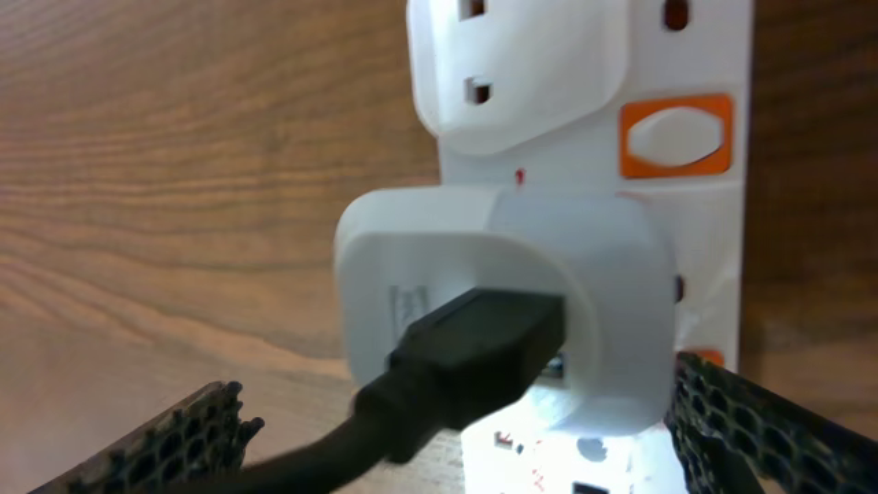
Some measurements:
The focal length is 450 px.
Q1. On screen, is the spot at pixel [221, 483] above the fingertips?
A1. no

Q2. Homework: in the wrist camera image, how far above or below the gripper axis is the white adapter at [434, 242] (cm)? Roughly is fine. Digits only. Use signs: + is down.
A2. -4

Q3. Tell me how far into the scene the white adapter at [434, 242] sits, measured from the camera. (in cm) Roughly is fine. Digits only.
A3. 8

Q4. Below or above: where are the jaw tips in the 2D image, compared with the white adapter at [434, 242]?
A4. below

